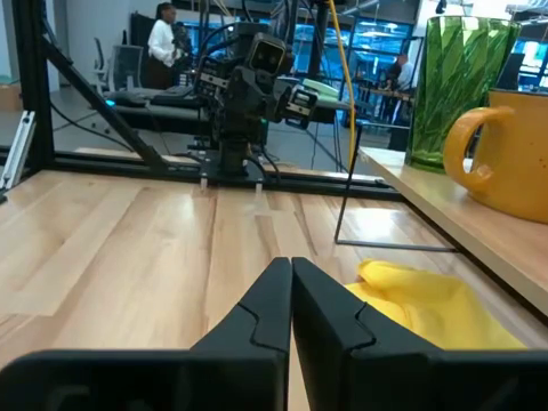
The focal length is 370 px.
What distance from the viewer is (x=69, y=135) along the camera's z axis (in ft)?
2.49

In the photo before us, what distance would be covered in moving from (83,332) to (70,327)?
16 millimetres

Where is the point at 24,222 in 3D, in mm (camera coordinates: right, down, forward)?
(-339, 22, 486)

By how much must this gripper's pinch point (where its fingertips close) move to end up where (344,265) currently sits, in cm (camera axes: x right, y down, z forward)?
(8.7, 6.1, 39.2)

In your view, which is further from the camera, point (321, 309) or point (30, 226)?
point (30, 226)

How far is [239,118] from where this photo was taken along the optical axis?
68.9 centimetres

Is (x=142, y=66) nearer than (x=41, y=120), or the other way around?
(x=41, y=120)

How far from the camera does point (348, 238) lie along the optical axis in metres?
0.59

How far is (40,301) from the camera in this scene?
0.35 metres

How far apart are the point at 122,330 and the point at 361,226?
42.3cm

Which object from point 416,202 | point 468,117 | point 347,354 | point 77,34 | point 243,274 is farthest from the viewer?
point 77,34

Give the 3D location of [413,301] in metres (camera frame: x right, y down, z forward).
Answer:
(0.142, 0.099, 0.383)

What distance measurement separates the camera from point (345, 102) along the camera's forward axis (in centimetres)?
113.7

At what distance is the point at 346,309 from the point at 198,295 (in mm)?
343

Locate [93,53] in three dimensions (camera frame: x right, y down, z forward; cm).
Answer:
(-227.4, -191.3, 454.6)

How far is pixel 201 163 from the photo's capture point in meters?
0.75

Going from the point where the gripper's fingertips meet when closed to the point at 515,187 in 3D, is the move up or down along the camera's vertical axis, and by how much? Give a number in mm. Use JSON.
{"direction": "up", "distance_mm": 34}

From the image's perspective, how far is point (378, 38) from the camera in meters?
4.86

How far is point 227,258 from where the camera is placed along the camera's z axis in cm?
47.3

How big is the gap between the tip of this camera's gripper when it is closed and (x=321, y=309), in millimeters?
35

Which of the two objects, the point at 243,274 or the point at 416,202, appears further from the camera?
the point at 243,274

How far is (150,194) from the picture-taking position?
63.6cm

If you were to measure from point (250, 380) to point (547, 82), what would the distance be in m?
5.63

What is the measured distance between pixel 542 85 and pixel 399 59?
166.8cm

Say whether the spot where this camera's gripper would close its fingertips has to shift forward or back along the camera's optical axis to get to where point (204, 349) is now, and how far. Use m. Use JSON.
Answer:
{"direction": "back", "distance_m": 0.054}

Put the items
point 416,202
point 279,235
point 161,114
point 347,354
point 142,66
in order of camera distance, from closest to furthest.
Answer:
point 347,354 → point 416,202 → point 279,235 → point 161,114 → point 142,66

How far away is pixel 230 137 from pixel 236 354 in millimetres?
698
